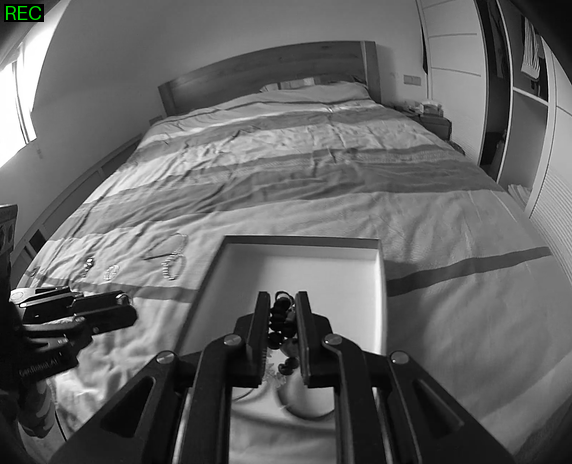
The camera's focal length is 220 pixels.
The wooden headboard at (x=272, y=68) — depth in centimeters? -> It's 131.0 centimetres away.
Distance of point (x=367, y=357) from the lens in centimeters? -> It's roughly 7.3 centimetres from the lens.
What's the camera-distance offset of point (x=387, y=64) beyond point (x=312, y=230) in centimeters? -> Just about 87.2 centimetres.
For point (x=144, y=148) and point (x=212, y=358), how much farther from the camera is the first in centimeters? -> Point (x=144, y=148) sits 108.7 centimetres further back.
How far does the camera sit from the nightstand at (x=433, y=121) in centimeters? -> 114.4 centimetres.
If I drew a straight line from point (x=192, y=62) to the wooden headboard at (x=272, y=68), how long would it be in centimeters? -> My estimate is 70.7 centimetres.
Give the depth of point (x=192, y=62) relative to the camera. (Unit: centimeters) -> Maybe 128.4 centimetres.
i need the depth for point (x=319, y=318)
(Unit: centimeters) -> Close to 9.6 centimetres.
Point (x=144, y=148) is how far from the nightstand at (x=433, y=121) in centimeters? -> I'd say 202.4 centimetres.
